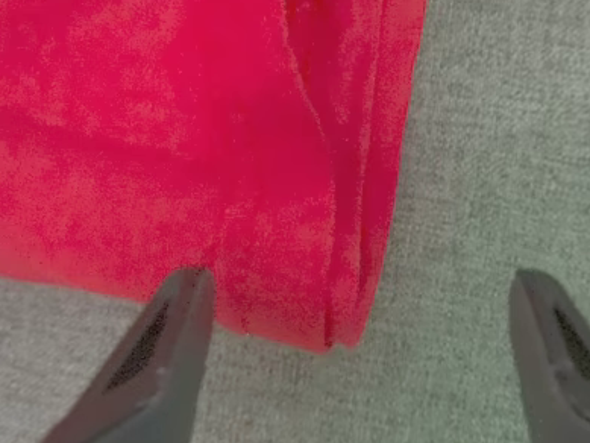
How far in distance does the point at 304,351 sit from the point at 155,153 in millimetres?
45

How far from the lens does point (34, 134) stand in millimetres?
135

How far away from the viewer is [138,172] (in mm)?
132

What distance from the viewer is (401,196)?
0.137m

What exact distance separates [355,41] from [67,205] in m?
0.057

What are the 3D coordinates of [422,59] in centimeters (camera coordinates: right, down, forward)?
(2.4, -3.0, 13.6)

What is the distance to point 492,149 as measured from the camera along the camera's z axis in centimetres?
13.6

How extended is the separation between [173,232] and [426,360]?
0.051 metres

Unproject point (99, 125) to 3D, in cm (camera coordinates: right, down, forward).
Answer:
(-3.4, -1.7, 13.3)

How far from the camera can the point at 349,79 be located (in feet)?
0.411

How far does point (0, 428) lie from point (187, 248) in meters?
0.050

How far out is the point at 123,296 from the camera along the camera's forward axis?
0.443ft

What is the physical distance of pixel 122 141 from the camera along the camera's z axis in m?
0.133

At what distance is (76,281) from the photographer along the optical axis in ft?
0.444

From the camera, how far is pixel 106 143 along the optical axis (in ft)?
0.437

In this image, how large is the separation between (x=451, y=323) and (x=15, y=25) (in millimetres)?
94

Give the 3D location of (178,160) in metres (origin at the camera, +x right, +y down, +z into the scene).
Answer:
(-0.020, -0.011, 0.131)
